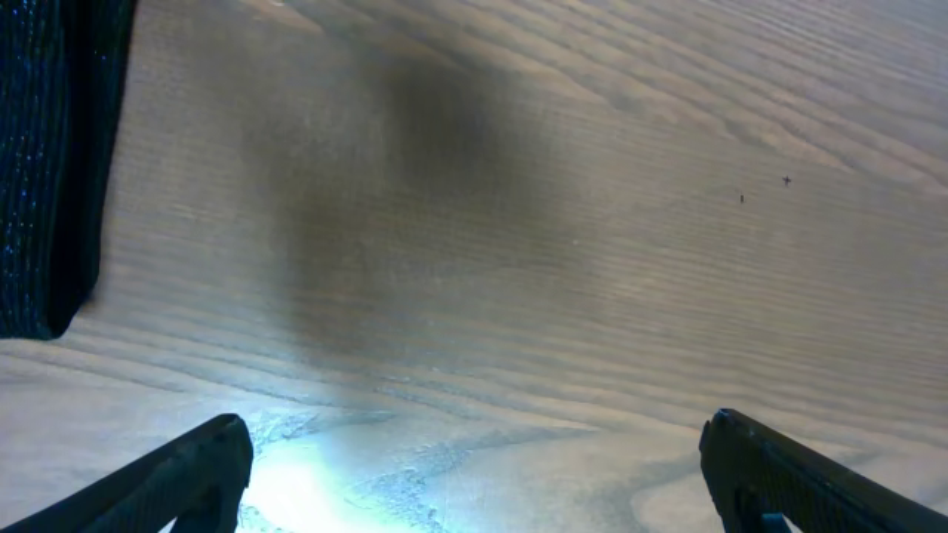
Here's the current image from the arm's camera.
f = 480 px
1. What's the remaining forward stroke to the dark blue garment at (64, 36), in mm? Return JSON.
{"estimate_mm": 140}
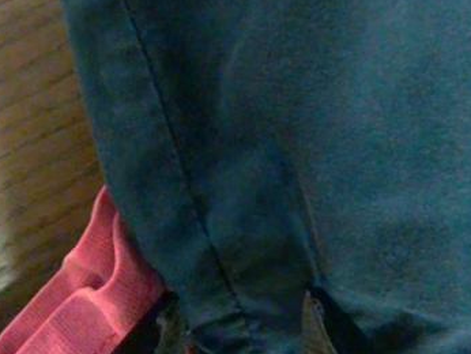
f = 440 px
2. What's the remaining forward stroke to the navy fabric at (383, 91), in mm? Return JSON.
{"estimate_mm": 10}
